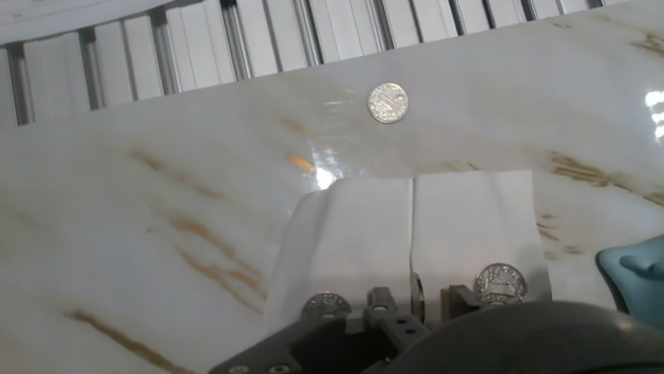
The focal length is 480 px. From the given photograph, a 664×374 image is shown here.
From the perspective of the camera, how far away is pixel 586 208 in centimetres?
28.4

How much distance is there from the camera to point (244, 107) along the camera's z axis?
0.29m

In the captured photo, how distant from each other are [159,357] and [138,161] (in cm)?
11.4

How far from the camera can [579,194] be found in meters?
0.28

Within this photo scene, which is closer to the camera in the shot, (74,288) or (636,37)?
(74,288)

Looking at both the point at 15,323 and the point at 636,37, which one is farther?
the point at 636,37

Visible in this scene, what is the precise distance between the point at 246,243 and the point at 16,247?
0.13 m

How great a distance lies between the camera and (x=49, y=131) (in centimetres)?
29.1

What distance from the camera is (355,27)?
0.989ft

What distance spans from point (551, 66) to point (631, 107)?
55 millimetres

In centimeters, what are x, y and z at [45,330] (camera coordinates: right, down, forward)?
(-16.3, 8.1, 27.5)

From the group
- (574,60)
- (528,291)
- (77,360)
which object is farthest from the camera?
(574,60)

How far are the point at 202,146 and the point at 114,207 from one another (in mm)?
62

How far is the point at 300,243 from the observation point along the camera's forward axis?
245 mm

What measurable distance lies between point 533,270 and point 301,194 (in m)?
0.13

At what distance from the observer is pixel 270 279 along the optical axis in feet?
0.91

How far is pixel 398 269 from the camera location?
228 millimetres

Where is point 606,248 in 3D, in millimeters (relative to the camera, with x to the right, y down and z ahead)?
(162, 36, 280)

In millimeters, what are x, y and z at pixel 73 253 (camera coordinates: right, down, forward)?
(-150, 38, 281)

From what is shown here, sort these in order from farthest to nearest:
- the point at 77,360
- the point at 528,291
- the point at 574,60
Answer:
1. the point at 574,60
2. the point at 77,360
3. the point at 528,291

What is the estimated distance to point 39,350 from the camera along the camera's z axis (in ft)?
0.90

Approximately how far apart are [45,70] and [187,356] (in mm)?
195

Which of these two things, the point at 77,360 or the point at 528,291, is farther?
the point at 77,360
